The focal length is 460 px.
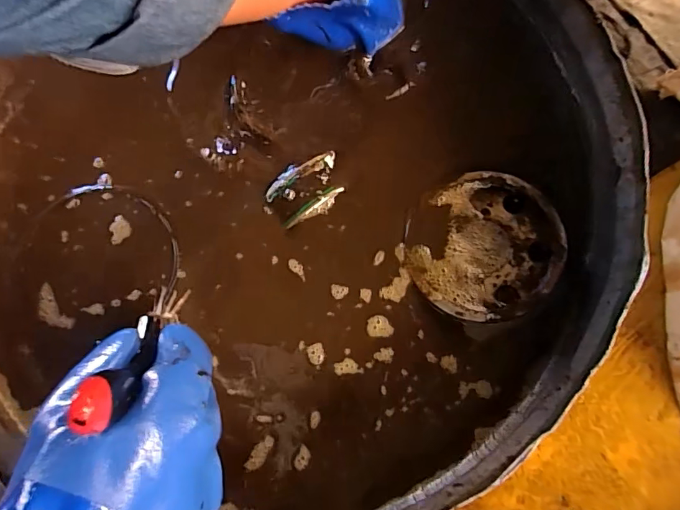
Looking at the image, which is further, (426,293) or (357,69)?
(357,69)

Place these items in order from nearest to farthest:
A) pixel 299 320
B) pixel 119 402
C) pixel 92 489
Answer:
pixel 92 489, pixel 119 402, pixel 299 320

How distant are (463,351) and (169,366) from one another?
21.9 centimetres

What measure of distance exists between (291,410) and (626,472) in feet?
1.66

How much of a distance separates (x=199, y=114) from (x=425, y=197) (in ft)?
0.68

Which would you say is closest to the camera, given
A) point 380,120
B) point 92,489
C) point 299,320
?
point 92,489

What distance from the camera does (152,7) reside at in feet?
0.78

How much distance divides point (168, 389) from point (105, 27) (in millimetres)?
193

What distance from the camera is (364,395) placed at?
354mm

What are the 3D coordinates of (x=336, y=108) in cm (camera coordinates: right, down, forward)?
(-0.3, -12.9, 40.9)

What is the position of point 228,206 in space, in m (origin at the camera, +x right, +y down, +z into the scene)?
(-0.093, -0.041, 0.388)

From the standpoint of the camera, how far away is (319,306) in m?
0.37

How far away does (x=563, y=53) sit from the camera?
0.40 meters

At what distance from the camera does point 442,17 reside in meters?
0.42

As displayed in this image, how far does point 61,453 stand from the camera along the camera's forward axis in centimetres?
21.0

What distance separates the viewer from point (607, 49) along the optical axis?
0.35m

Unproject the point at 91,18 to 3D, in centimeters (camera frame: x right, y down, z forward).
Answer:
(-12.6, -12.0, 23.6)

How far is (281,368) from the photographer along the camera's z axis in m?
0.36

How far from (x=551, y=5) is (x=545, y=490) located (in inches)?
22.14

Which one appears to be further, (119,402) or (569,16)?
(569,16)

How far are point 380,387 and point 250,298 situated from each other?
123 millimetres

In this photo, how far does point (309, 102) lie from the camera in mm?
412

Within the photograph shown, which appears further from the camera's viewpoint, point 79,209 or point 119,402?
point 79,209
